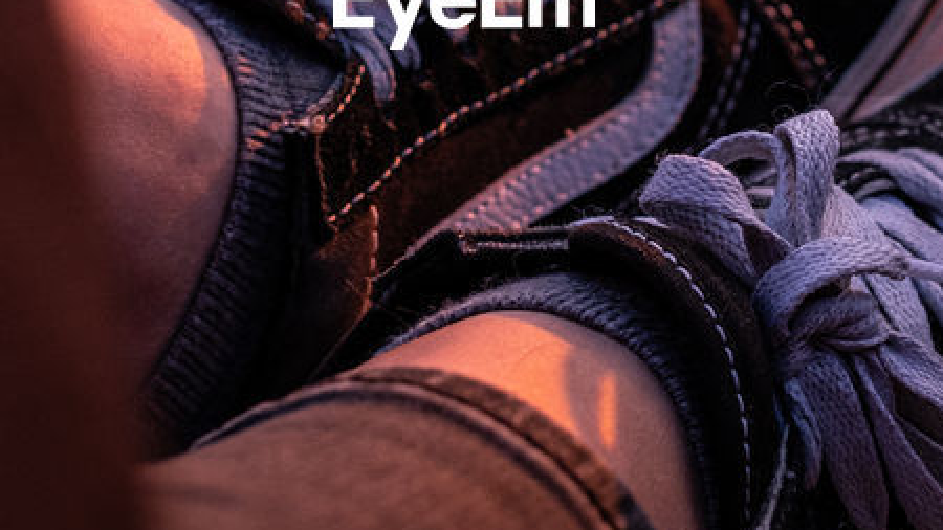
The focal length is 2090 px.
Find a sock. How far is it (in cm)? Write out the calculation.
Pixel: (248, 229)
Endpoints: (189, 443), (279, 30)
Size in the image = √((279 - 189)² + (443 - 30)²) = 423 px
Actual size ≈ 9.1 cm
Distance = focal length × actual size / size in the image = 2090 × 9.1 / 423 = 45.0 cm
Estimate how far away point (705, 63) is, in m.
0.554
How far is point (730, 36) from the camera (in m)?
0.566
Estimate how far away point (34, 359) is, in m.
0.245
